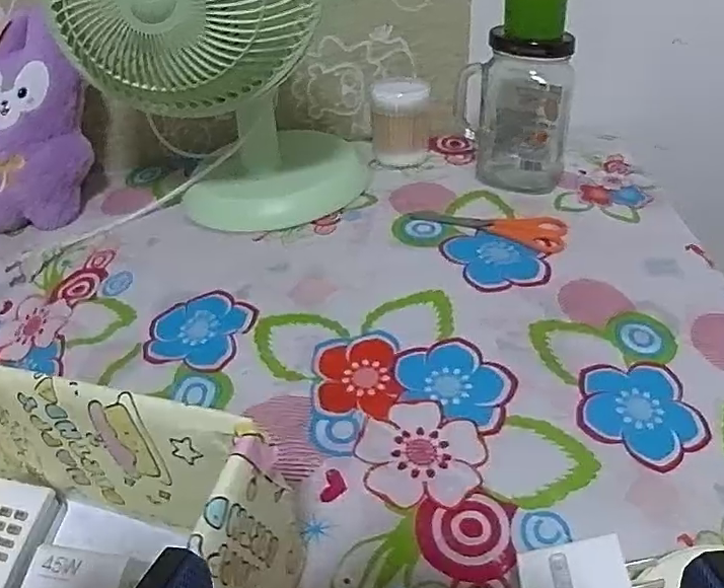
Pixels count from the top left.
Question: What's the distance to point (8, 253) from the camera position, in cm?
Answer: About 53.6 centimeters.

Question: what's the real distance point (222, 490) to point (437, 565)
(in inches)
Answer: About 4.8 inches.

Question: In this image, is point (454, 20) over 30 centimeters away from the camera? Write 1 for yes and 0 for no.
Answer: 1

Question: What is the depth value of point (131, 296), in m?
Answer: About 0.455 meters.

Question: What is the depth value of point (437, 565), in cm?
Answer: About 26.5 centimeters.

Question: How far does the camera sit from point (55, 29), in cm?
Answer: About 40.6 centimeters.

